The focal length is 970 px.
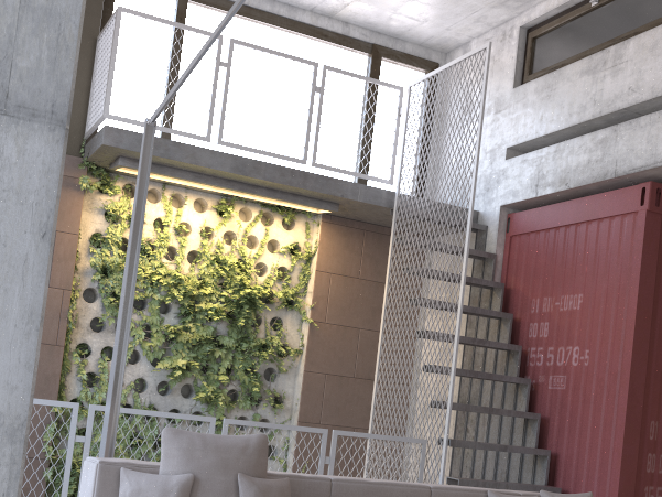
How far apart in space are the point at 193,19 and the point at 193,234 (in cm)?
206

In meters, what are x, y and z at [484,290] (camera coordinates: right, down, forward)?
(1.46, 0.40, 9.20)

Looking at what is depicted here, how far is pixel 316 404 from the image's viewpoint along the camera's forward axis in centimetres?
949

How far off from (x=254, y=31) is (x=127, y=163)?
88.4 inches

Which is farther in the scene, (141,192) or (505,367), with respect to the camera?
(505,367)

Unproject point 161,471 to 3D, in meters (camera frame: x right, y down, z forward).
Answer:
(-0.82, 1.07, 4.58)

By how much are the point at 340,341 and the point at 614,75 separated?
360cm

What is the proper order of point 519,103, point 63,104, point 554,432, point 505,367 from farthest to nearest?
point 519,103 → point 505,367 → point 554,432 → point 63,104

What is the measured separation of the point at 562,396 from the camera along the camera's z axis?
8009mm

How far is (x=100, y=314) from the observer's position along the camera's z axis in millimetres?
8890

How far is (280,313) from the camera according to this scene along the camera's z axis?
9.63 metres

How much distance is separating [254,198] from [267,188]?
1.27ft

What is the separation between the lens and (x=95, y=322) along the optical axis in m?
9.06

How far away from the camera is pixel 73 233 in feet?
28.7

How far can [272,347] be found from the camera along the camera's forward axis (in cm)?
949

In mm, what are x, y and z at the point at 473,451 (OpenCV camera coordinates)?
(1323, 1882, 8814)

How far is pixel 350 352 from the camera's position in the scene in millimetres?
9700

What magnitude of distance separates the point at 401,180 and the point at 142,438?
3.39m

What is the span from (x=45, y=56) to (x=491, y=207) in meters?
7.85

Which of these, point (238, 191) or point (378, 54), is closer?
point (238, 191)

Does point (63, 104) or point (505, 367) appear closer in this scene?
point (63, 104)

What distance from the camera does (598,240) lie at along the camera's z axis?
314 inches

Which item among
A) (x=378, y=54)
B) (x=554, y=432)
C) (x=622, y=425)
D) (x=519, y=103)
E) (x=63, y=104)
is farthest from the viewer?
(x=378, y=54)
